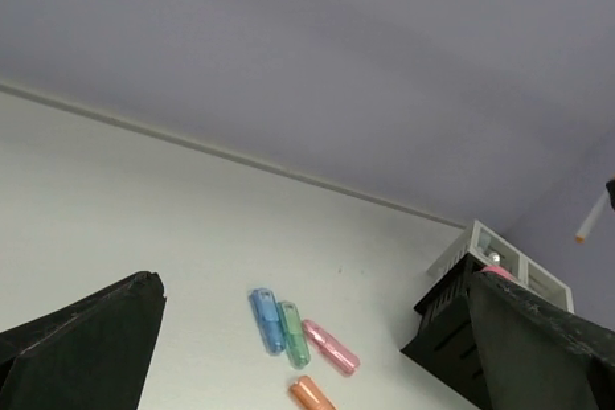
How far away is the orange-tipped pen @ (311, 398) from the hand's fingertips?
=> 16.9 in.
